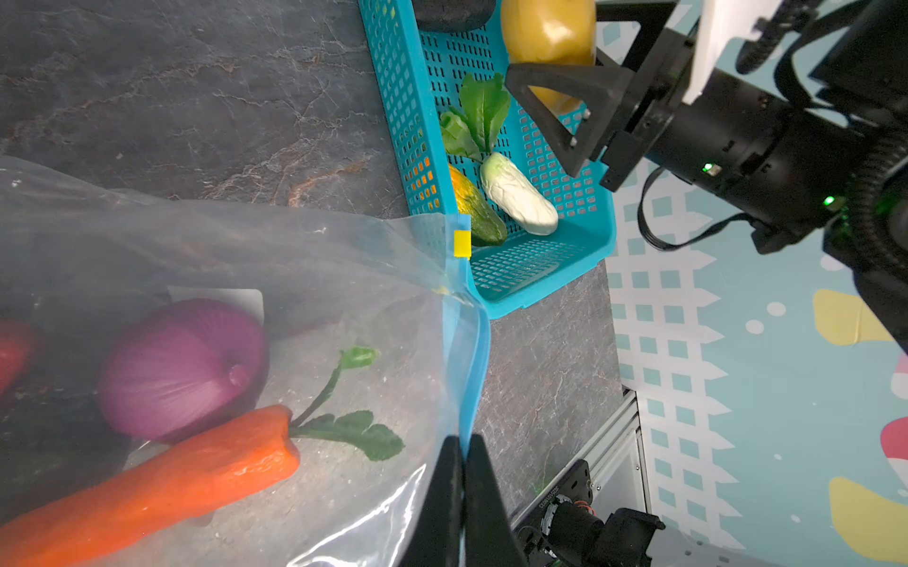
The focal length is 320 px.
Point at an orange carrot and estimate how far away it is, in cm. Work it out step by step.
Position in the image: (231, 461)
Edges: (136, 467), (163, 528)
Size in pixels = √((163 - 136)² + (528 - 467)²) = 67 px
True size ≈ 2.9 cm
Distance from the camera = focal length × true size / size in pixels = 320 × 2.9 / 67 = 13.9 cm
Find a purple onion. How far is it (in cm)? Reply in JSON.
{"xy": [187, 363], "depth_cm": 15.7}
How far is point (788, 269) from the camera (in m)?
0.451
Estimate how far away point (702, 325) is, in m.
0.541
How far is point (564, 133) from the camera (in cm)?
21.8
